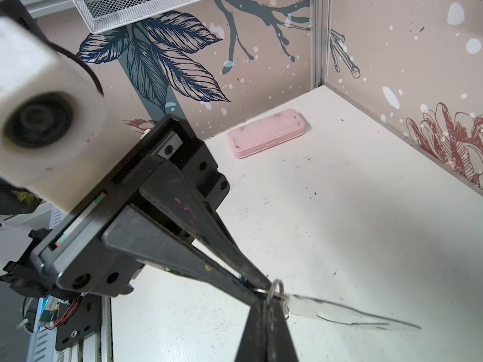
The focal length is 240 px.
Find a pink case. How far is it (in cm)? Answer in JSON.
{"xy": [277, 128], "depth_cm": 63.0}
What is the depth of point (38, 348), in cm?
40.9
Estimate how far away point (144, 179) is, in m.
0.120
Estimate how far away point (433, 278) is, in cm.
38.2
